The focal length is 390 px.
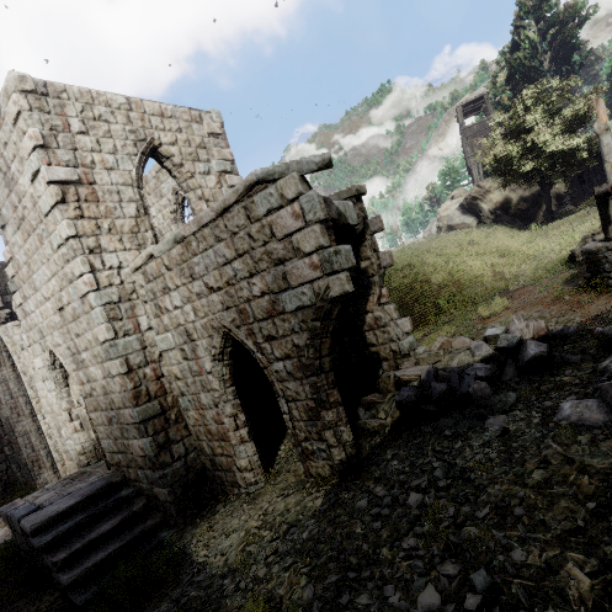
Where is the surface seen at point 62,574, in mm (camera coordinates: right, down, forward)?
(-5247, 5779, 8001)

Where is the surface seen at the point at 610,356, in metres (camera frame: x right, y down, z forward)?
(4.69, 0.79, 6.05)

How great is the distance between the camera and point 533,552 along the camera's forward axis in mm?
3718

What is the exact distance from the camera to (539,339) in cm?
765

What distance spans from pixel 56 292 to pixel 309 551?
30.2 ft

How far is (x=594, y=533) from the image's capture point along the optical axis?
11.7 feet

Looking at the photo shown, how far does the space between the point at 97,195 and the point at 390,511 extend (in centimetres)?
951

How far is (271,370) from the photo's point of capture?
7.56 m

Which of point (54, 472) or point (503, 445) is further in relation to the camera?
point (54, 472)

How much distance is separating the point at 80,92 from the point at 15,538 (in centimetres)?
1212

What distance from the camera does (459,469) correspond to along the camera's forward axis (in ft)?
17.8

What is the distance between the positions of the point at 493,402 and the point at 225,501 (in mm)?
6514

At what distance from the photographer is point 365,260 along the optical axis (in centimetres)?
950

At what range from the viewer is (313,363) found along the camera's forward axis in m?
6.86

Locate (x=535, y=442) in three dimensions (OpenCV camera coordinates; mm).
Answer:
(3088, 1854, 5197)

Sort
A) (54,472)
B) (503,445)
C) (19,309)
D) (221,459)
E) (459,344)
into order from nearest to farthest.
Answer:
(503,445) < (459,344) < (221,459) < (19,309) < (54,472)

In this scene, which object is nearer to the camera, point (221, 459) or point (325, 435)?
point (325, 435)

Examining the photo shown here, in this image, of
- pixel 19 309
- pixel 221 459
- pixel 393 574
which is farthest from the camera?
pixel 19 309

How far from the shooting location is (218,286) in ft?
26.4

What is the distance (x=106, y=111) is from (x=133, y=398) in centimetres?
738

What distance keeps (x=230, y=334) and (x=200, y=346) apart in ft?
4.15

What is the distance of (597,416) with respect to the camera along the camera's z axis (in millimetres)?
4938

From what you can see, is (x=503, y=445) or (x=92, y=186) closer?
(x=503, y=445)
